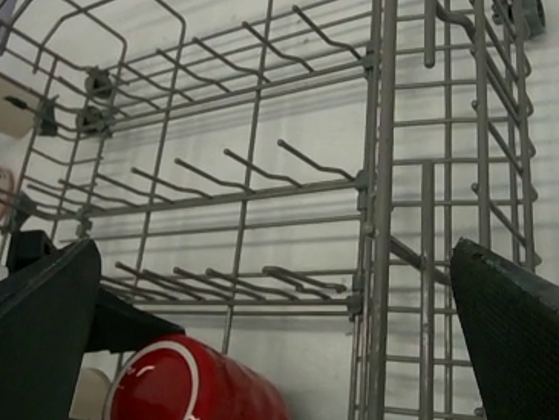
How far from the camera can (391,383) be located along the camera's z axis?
41.0 cm

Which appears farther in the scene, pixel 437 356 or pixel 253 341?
pixel 253 341

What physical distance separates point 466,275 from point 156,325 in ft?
0.896

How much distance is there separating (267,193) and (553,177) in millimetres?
217

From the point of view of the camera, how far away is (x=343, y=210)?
1.544 ft

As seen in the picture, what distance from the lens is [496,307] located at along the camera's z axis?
118mm

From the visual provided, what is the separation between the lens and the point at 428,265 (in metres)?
0.221

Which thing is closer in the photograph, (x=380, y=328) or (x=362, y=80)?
(x=380, y=328)

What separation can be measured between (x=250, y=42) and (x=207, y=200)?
0.168m

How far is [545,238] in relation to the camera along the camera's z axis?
382mm

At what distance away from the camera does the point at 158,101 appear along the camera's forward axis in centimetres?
64.0

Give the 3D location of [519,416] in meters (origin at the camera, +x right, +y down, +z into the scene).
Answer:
(0.043, 0.036, 0.109)

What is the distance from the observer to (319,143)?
50.2 cm

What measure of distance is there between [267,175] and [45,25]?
0.529 metres

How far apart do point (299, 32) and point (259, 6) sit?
8.4 cm

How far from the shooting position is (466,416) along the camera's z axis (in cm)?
37.0

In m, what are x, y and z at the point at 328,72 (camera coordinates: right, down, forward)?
(0.041, -0.116, 0.501)

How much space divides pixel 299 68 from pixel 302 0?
0.251 ft

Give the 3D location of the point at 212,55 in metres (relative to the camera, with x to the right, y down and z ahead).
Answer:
(-0.069, -0.159, 0.612)

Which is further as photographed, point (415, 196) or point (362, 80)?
point (362, 80)

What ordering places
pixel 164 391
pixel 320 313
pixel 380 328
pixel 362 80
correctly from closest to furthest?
pixel 380 328 → pixel 164 391 → pixel 320 313 → pixel 362 80

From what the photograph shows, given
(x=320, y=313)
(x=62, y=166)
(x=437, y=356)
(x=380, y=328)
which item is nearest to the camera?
(x=380, y=328)

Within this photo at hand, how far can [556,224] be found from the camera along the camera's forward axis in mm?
381
